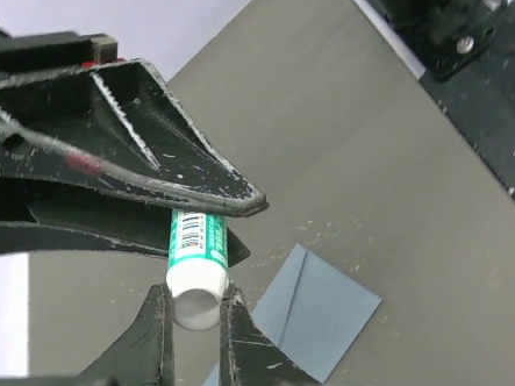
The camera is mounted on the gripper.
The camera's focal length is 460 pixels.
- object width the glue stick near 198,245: 0.7 in
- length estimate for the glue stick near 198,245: 1.5 in
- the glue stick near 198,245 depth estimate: 5.4 in
